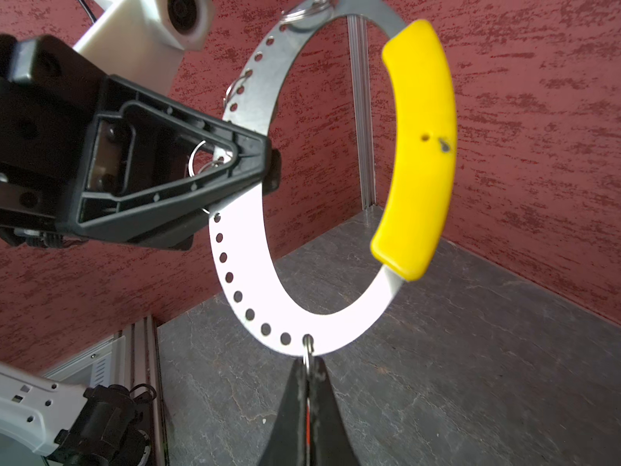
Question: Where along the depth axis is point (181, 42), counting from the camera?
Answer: 14.5 cm

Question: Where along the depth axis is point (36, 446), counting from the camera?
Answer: 29.6 cm

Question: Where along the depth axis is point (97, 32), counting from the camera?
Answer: 12.0 cm

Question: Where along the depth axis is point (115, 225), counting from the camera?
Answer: 10.1 cm

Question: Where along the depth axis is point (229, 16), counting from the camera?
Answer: 51.1 cm

